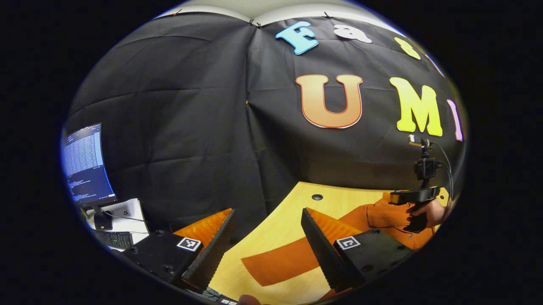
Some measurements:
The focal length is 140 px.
[request] Check whether the distance from the camera to the point at 254,194 exceeds 400 millimetres. Yes or no?
[reply] yes
[request] Check whether the distance from the camera to the point at 294,142 exceeds 440 millimetres. Yes or no?
[reply] yes
[request] Check whether the distance from the camera to the point at 230,85 exceeds 2000 millimetres. Yes or no?
[reply] no
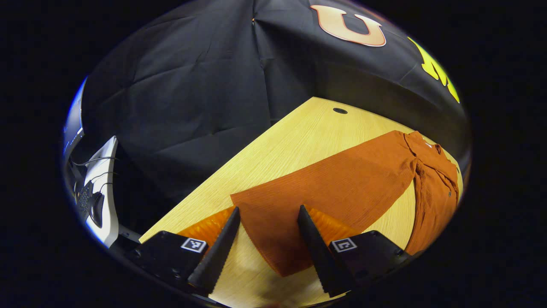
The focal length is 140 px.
[request] Check whether the distance from the camera to the sleeve cuff seen at 273,239 exceeds 200 millimetres. Yes or no?
[reply] no
[request] Check whether the distance from the camera to the bench seen at 290,141 exceeds 110 millimetres. Yes or no?
[reply] yes
[request] Check whether the distance from the camera to the point at 204,197 exceeds 300 millimetres. Yes or no?
[reply] no
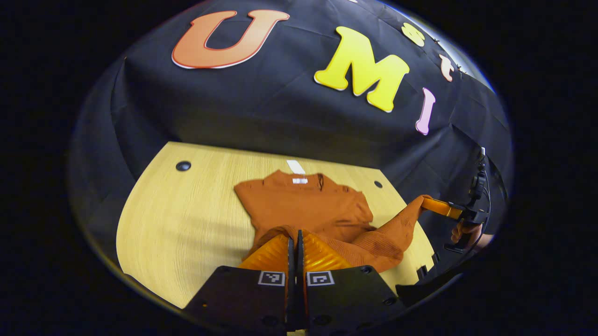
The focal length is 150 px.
[request] Check whether the distance from the camera to the wooden table seen at 187,219 exceeds 200 millimetres. Yes or no?
[reply] yes
[request] Check whether the distance from the camera to the point at 352,210 exceeds 700 millimetres. Yes or no?
[reply] no
[request] Check whether the distance from the camera to the white label seen at 296,180 exceeds 200 millimetres. Yes or no?
[reply] yes
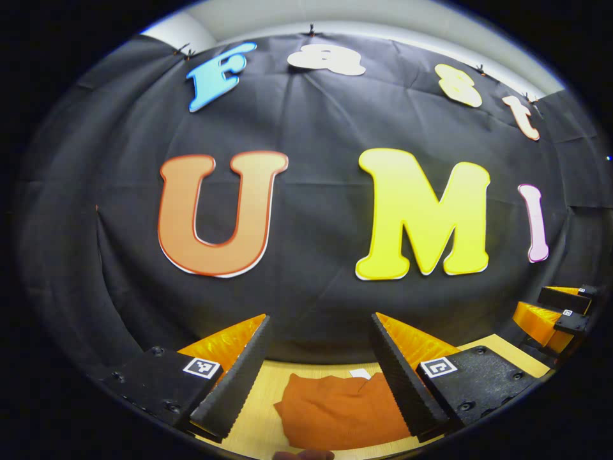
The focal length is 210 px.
[request] Check whether the distance from the camera to the point at 442,257 exceeds 200 millimetres. Yes or no?
[reply] yes
[request] Check whether the distance from the camera to the point at 215,249 exceeds 200 millimetres. Yes or no?
[reply] yes
[request] Check whether the distance from the camera to the point at 295,293 exceeds 750 millimetres. Yes or no?
[reply] no
